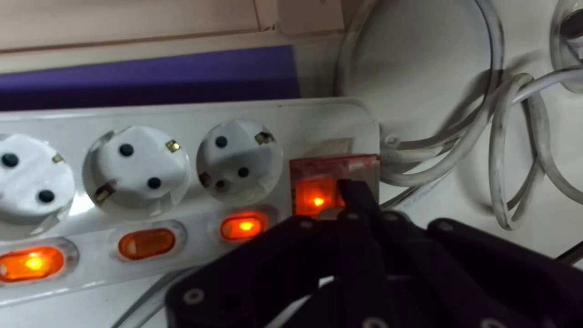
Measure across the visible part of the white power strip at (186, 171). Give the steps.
Physical size ≈ 7.2 cm
Edges: (184, 105), (191, 265)
Apparent size = sqrt((191 - 184)^2 + (265 - 105)^2) = 160 px
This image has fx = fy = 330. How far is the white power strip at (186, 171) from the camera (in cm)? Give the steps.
Distance = focal length * physical size / apparent size = 330 * 7.2 / 160 = 14.8 cm
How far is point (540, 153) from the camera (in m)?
0.278
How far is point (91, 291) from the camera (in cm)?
17.2
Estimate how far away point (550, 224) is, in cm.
31.5
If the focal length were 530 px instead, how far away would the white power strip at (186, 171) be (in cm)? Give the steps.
Distance = focal length * physical size / apparent size = 530 * 7.2 / 160 = 23.9 cm
